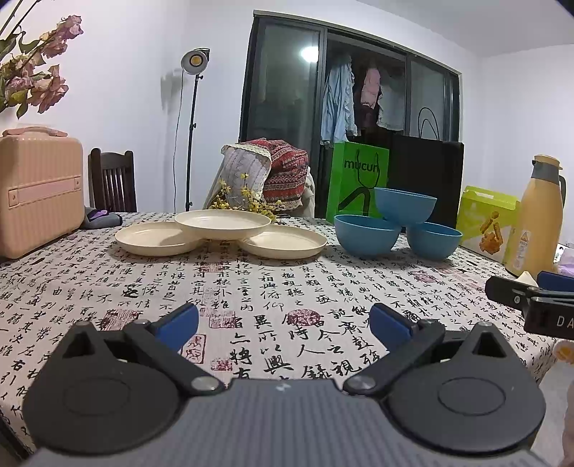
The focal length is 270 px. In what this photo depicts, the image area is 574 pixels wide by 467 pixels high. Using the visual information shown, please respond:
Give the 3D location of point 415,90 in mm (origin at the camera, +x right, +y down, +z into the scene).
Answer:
(1419, -1618, 2343)

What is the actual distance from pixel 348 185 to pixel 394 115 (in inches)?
112.38

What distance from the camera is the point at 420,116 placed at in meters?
2.437

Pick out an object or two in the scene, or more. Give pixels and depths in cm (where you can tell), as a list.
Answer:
- top blue bowl (404,207): 52.3 cm
- pink case (38,194)

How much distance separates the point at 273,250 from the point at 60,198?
51.4cm

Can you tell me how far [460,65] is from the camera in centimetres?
221.9

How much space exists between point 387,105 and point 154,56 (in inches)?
108.82

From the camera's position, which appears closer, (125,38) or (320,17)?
(125,38)

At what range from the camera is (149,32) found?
1.084 m

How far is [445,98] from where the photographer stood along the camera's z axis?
2.405m

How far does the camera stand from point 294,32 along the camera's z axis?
77.85 inches

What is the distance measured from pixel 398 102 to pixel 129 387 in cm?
369.2

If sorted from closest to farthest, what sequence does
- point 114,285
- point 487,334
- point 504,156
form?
point 487,334, point 114,285, point 504,156

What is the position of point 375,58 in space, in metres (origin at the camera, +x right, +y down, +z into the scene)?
(1.041, -2.079, 2.442)

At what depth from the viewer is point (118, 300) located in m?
0.293

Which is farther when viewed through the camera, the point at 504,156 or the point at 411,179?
the point at 504,156

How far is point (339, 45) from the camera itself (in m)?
2.310

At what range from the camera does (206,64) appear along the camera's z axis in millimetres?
1553
